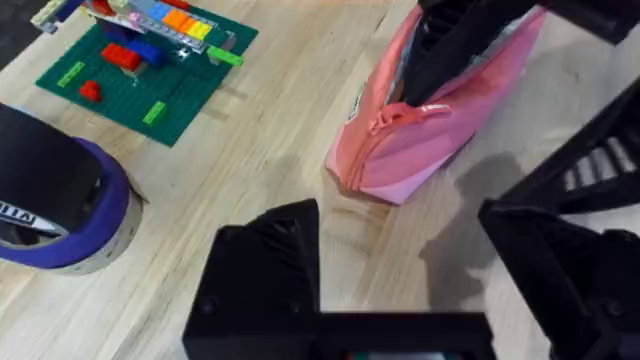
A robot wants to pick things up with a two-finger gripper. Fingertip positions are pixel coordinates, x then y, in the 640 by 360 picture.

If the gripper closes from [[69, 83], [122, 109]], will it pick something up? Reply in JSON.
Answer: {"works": true}

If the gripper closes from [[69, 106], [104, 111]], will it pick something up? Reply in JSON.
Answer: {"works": false, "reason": "slips"}

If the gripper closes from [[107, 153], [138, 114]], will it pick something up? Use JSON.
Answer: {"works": false, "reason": "misses"}

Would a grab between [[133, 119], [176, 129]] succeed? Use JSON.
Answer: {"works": true}

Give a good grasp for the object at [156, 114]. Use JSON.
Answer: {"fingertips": [[144, 112], [171, 125]]}

